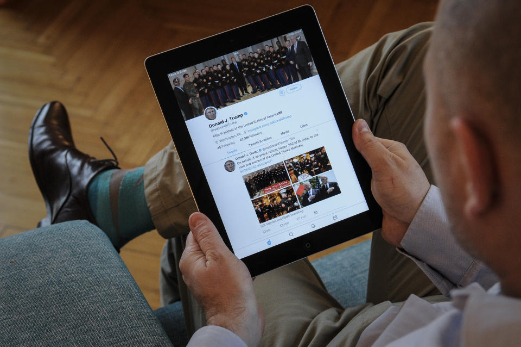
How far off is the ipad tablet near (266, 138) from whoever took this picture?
0.655 m

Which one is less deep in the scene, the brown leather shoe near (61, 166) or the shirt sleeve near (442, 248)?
the shirt sleeve

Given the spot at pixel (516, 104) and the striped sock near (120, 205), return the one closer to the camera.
the spot at pixel (516, 104)

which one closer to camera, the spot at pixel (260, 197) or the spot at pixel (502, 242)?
the spot at pixel (502, 242)

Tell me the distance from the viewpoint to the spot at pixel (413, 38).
0.734 m

